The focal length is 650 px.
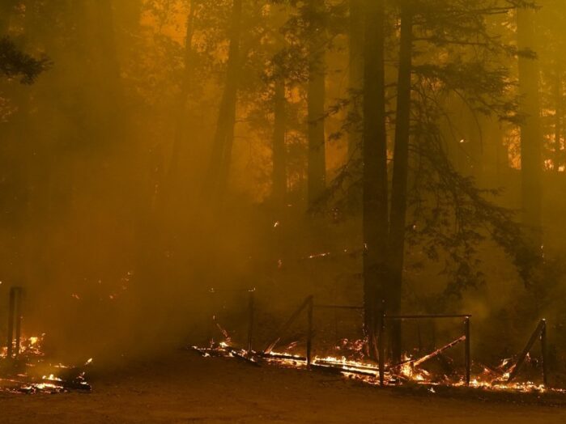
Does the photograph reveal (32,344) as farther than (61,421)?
Yes

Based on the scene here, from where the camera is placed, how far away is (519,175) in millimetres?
30235

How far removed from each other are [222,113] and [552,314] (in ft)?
41.4

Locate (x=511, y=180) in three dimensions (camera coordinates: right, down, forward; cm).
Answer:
(1036, -145, 2933)

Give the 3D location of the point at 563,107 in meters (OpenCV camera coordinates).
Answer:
(15.07, -5.64, 34.70)

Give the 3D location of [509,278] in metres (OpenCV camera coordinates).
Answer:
(6.95, 2.05, 19.82)

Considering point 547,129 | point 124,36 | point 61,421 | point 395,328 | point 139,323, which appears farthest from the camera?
point 547,129

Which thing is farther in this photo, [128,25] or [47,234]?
[128,25]

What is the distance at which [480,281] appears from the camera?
15.3 m

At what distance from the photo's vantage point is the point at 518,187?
92.4 feet

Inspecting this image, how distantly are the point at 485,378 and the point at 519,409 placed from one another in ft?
13.0

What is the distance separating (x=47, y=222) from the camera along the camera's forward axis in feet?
67.3

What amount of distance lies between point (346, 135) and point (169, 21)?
9.25 meters

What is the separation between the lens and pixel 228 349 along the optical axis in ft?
46.8

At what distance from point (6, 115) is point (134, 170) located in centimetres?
432

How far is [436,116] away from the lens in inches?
600

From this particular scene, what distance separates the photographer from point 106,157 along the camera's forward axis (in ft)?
66.7

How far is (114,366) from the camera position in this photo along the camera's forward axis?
12.7 m

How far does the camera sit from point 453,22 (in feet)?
47.9

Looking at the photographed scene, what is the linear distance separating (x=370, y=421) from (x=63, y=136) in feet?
50.1

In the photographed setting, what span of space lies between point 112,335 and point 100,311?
200cm

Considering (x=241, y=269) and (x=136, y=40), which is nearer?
(x=241, y=269)

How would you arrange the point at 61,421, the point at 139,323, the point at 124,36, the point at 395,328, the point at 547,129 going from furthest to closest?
1. the point at 547,129
2. the point at 124,36
3. the point at 139,323
4. the point at 395,328
5. the point at 61,421
